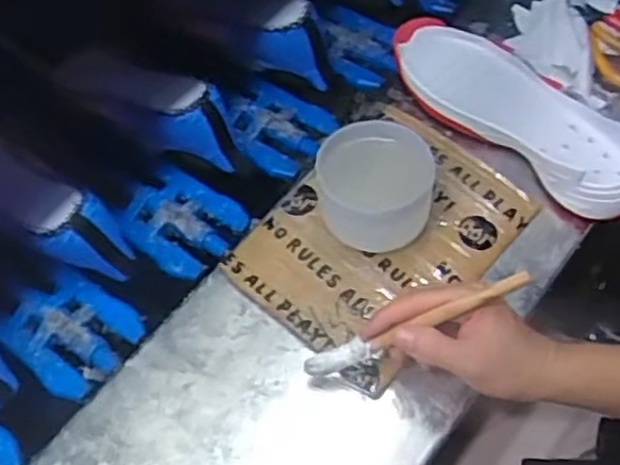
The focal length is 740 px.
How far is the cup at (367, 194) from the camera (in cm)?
61.1
